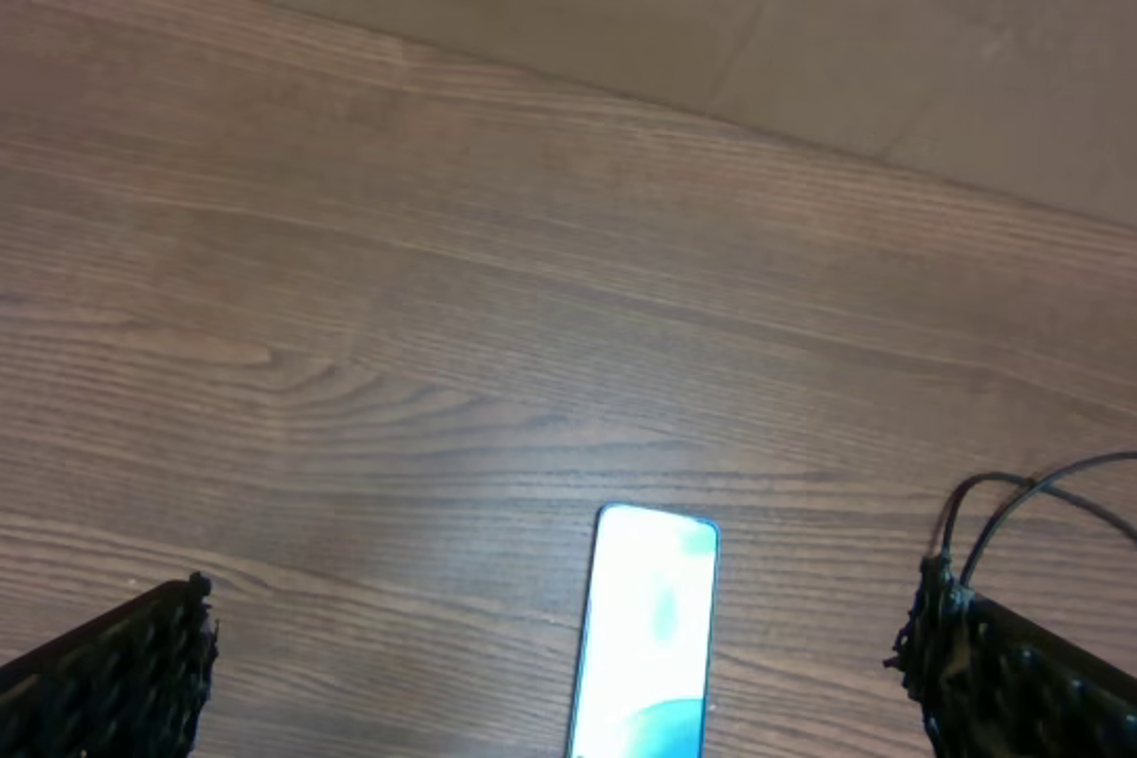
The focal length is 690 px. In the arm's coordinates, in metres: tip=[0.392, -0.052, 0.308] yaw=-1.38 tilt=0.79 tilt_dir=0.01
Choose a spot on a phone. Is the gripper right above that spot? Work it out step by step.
Phone: pixel (643, 681)
Where the gripper would land: (439, 609)
Offset right in the image: about 0.118 m
Offset up in the image: about -0.039 m
Image right, in the arm's axes = (cos(yaw), sin(yaw)) = (cos(-1.38), sin(-1.38)) = (0.190, -0.982)
Image up, in the arm's axes = (-sin(yaw), cos(yaw)) = (0.982, 0.190)
Move = offset right * image right + offset up * image up = 0.118 * (0.190, -0.982) + (-0.039) * (0.982, 0.190) = (-0.016, -0.123) m
New position = tip + move = (0.392, -0.052) + (-0.016, -0.123) = (0.376, -0.175) m
Distance to move = sqrt((-0.016)^2 + (-0.123)^2) = 0.124 m
Lined up (within 0.02 m)? 0.124 >= 0.02, so no
